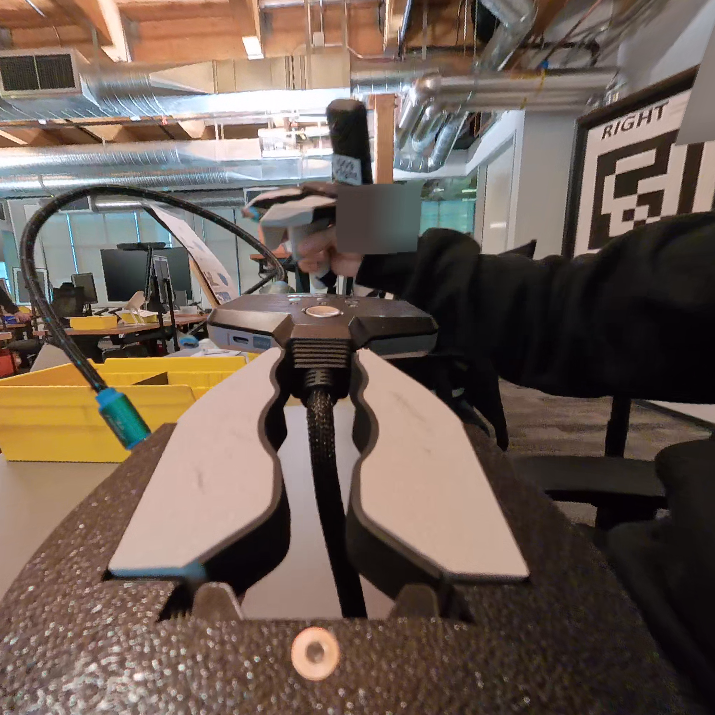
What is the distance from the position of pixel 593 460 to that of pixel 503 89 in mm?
3723

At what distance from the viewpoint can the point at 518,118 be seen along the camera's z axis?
3968 mm

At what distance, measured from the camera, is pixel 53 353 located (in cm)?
294.3

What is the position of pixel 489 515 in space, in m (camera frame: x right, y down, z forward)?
(0.024, 0.029, 0.072)

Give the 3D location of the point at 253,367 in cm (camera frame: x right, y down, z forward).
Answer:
(-3.2, 0.3, 11.1)

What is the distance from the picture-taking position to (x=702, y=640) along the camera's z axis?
241mm

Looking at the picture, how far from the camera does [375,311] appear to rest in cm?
17.6

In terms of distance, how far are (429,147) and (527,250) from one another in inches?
170.06

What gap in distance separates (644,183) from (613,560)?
0.582 meters

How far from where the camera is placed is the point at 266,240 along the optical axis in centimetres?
44.5

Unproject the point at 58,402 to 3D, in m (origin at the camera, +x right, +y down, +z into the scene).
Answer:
(-0.357, 0.053, 0.421)

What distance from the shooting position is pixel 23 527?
1.016 ft

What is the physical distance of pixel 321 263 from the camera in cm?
46.8

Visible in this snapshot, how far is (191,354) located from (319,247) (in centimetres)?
115.4

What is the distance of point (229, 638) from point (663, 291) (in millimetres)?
427

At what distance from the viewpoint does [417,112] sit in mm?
3631

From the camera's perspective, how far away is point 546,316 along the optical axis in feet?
1.415

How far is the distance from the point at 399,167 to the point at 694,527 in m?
5.509
